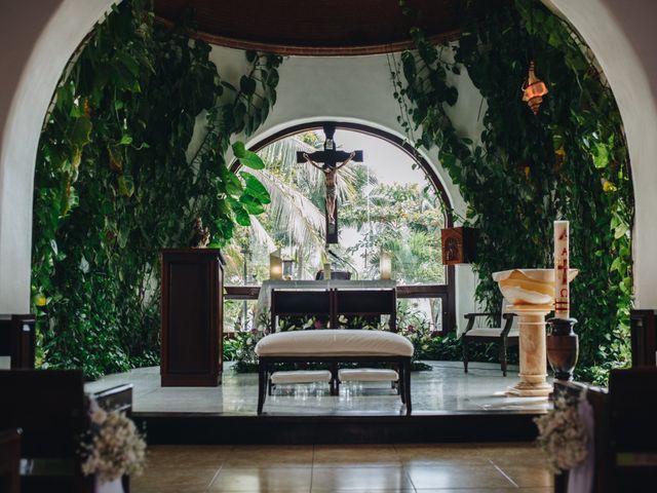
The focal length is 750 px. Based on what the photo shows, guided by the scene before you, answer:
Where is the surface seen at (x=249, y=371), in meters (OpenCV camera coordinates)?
(-0.78, 1.23, 7.46)

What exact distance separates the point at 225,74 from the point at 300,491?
22.0ft

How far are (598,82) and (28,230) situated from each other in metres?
3.82

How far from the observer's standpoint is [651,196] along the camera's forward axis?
4043 millimetres

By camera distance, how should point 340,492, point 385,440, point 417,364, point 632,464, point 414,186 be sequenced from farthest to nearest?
point 414,186 → point 417,364 → point 385,440 → point 340,492 → point 632,464

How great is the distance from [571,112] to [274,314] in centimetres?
301

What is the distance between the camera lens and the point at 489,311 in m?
8.46

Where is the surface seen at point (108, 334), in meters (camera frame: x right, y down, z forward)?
(-2.11, 0.84, 7.21)

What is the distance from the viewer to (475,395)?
5484mm

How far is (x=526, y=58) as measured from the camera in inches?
303

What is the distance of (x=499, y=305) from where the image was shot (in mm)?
8367

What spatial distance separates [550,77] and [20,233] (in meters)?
4.29

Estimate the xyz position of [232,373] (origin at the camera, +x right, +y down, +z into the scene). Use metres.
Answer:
(-0.94, 1.24, 7.36)

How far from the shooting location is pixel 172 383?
20.4 feet

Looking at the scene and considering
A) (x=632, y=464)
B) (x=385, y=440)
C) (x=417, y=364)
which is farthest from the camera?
(x=417, y=364)

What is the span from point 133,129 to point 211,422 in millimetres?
3803

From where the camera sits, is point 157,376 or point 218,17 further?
point 218,17

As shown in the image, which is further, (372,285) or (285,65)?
(285,65)

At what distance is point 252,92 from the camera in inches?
354

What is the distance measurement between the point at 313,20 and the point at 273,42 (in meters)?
0.57

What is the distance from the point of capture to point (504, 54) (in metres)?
8.02

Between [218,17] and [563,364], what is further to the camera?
[218,17]

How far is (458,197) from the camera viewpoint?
9203 mm
